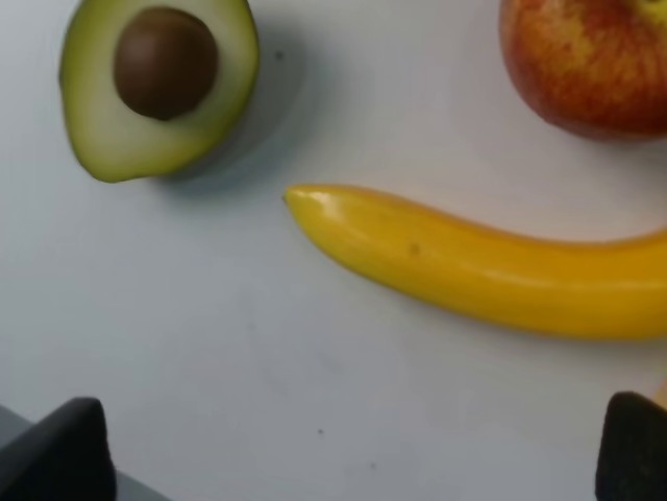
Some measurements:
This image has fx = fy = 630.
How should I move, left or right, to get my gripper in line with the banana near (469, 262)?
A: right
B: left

A

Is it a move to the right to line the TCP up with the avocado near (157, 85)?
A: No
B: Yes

A

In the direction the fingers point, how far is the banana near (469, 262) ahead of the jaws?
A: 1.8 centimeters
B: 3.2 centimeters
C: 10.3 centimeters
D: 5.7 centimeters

C

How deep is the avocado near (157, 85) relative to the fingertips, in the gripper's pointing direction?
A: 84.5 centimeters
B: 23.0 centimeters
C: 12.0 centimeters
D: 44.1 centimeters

C

